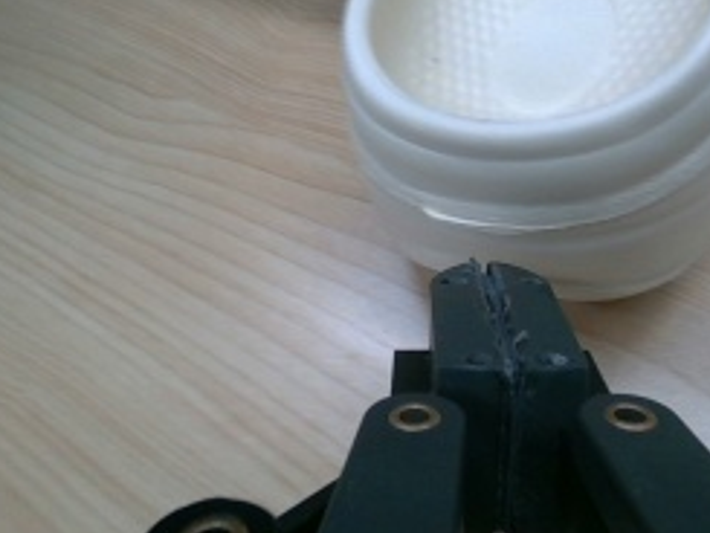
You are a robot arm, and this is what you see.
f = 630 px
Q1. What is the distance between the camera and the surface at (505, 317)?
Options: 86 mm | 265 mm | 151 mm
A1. 86 mm

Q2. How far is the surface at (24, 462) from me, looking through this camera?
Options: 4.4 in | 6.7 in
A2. 6.7 in

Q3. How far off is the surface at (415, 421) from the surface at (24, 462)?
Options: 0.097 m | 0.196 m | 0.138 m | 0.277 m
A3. 0.138 m

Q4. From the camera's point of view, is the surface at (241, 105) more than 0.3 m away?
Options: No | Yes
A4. No

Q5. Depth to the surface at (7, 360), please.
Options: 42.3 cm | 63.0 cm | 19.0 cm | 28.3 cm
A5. 19.0 cm

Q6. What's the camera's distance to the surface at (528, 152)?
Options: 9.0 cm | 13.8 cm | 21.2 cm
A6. 9.0 cm

